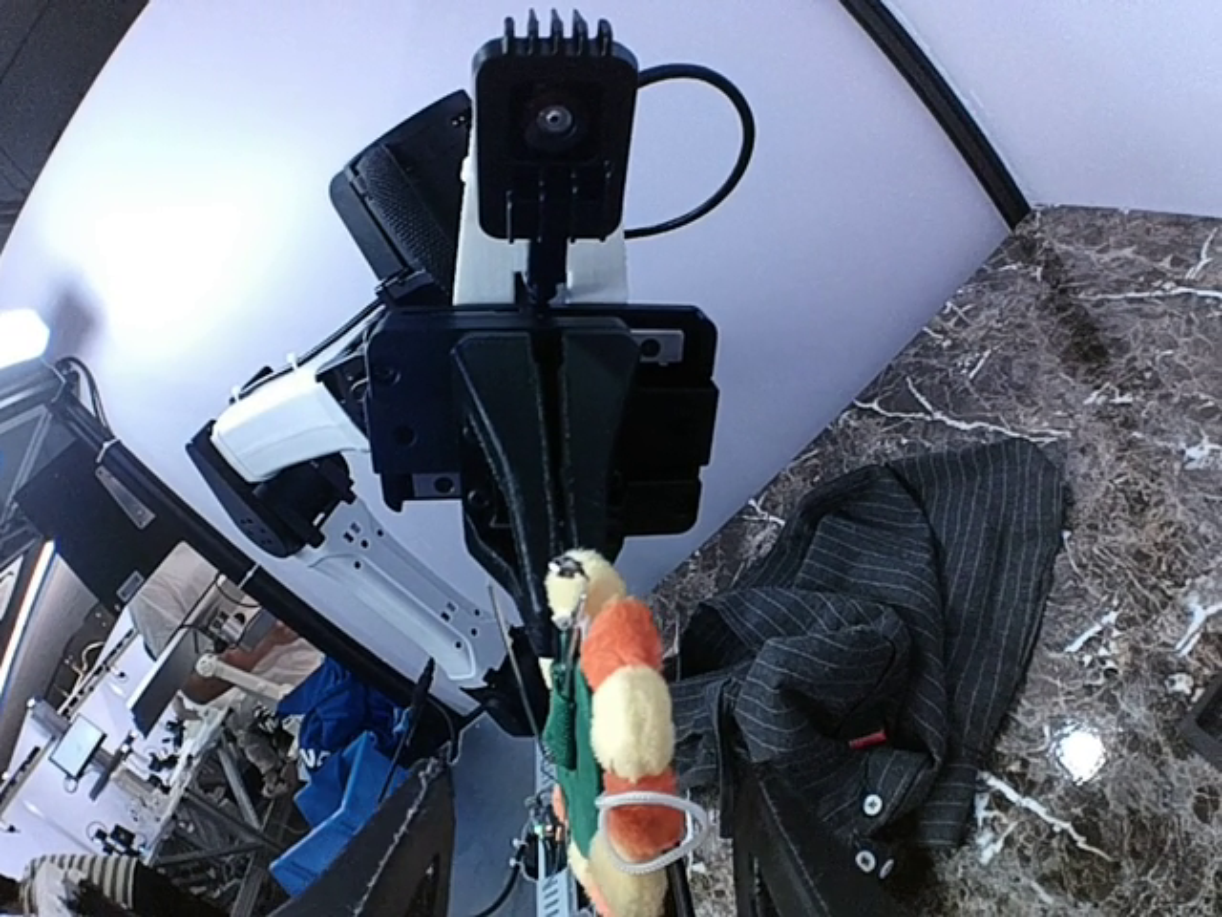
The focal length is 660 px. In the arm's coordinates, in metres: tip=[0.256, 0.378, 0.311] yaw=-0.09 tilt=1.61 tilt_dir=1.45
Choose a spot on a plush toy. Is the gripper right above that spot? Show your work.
Plush toy: pixel (608, 736)
Going straight down, the gripper lands at: (596, 792)
Offset right in the image: about 0.010 m
Offset up in the image: about 0.001 m
Image right, in the arm's axes = (cos(yaw), sin(yaw)) = (cos(-0.09), sin(-0.09)) = (0.996, -0.090)
Image up, in the arm's axes = (-sin(yaw), cos(yaw)) = (0.090, 0.996)
Move = offset right * image right + offset up * image up = 0.010 * (0.996, -0.090) + 0.001 * (0.090, 0.996) = (0.010, 0.000) m
Target = tip + move = (0.256, 0.378) + (0.010, 0.000) = (0.266, 0.378) m
Distance to move = sqrt(0.010^2 + 0.000^2) = 0.010 m
Lined up (within 0.02 m)? 0.010 < 0.02, so yes
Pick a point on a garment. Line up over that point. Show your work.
Garment: pixel (863, 660)
Going straight down, the gripper lands at: (596, 792)
Offset right in the image: about 0.015 m
Offset up in the image: about 0.178 m
Image right, in the arm's axes = (cos(yaw), sin(yaw)) = (cos(-0.09), sin(-0.09)) = (0.996, -0.090)
Image up, in the arm's axes = (-sin(yaw), cos(yaw)) = (0.090, 0.996)
Move = offset right * image right + offset up * image up = 0.015 * (0.996, -0.090) + 0.178 * (0.090, 0.996) = (0.031, 0.176) m
Target = tip + move = (0.256, 0.378) + (0.031, 0.176) = (0.287, 0.554) m
Distance to move = sqrt(0.031^2 + 0.176^2) = 0.179 m
Lined up before the move (within 0.02 m)? 0.179 >= 0.02, so no
